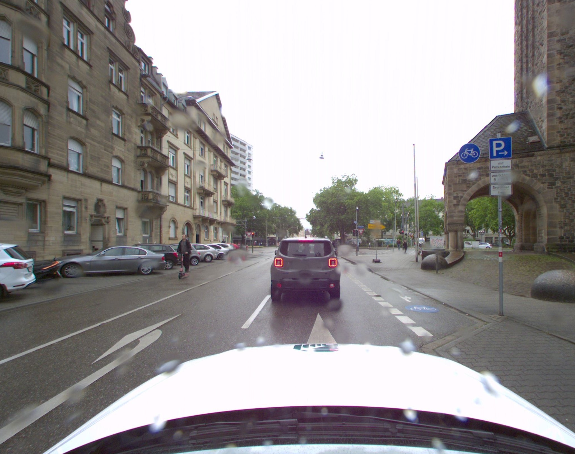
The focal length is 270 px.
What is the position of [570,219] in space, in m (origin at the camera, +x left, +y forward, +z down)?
(-16.65, 14.54, -0.45)

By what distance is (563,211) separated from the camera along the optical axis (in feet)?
48.4

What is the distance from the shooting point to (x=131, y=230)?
22.9 meters

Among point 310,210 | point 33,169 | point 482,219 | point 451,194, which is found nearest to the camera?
point 33,169

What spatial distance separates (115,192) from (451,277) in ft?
73.6

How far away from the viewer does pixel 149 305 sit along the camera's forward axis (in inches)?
274

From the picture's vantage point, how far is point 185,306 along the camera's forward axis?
267 inches

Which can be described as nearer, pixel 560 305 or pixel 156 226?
pixel 560 305

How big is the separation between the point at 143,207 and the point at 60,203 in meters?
7.60

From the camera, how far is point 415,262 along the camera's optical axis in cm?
1650

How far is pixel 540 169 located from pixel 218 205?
3874 cm

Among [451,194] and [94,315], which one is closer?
[94,315]

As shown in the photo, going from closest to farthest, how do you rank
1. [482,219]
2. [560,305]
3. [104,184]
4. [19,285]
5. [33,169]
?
[560,305] < [19,285] < [33,169] < [104,184] < [482,219]

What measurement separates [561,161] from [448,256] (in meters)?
8.87

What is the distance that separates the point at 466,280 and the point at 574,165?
12.7 metres

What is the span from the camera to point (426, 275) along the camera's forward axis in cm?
1128

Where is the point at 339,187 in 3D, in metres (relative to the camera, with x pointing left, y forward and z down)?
(-14.43, 74.04, -10.56)

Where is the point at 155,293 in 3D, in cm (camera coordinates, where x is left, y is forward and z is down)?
(413, 896, 210)

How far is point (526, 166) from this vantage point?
15.8 m

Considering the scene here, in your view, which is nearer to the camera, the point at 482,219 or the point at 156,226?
the point at 156,226

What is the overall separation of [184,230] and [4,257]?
27608 mm

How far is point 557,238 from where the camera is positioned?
14774 mm

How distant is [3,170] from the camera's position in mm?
13399
